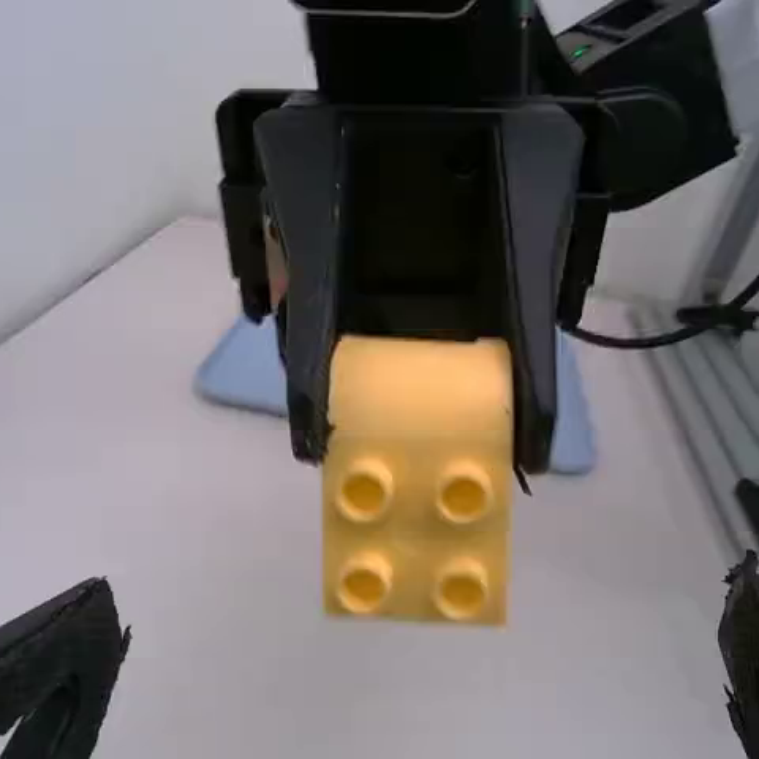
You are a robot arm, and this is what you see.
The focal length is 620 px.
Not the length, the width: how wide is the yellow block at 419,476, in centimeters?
~3.0 centimeters.

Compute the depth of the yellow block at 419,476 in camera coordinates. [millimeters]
~100 millimeters.

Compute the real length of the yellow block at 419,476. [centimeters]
~4.7 centimeters.

